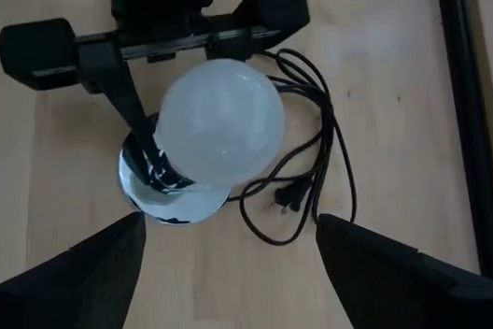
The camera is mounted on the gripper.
Query: If this photo were printed and then turned round through a full circle, which side would the disc at [168, 202] be on, right or left?
Result: Left.
Query: Measured horizontally, which side edge of the photo is a shorter distance from the disc at [168, 202]: right or left?
Result: Left.
